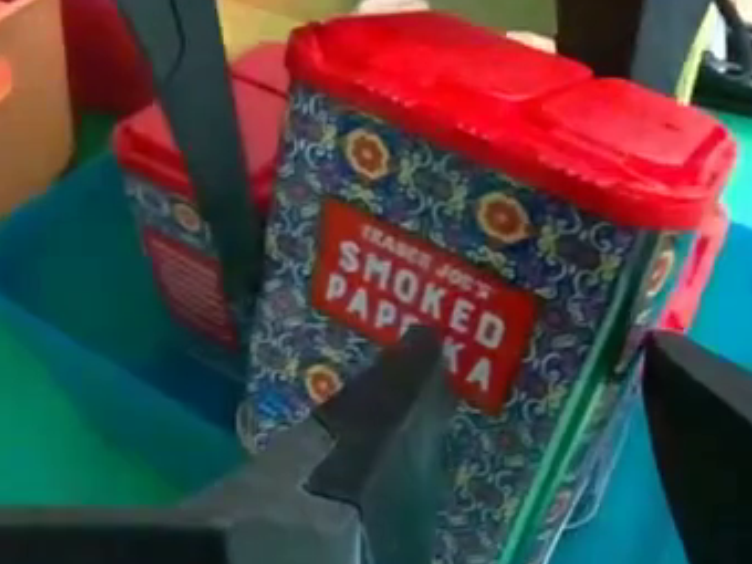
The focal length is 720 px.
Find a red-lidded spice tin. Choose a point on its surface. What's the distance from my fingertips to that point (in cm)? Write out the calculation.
Where the fingertips would meet: pixel (549, 355), depth ≈ 10.9 cm
Red-lidded spice tin: pixel (498, 182), depth ≈ 9.9 cm
Forward = object depth − fingertip depth = 9.9 − 10.9 = -1.0 cm
Right of the fingertips ≈ -0.8 cm
Down from the fingertips ≈ -2.6 cm
Distance = √(forward² + right² + down²) = √((-1.0)² + (-0.8)² + (-2.6)²) = 2.9 cm
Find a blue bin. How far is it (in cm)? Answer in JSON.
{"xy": [60, 273], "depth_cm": 18.9}
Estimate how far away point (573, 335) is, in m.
0.101
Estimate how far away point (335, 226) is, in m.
0.116
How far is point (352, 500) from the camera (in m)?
0.058
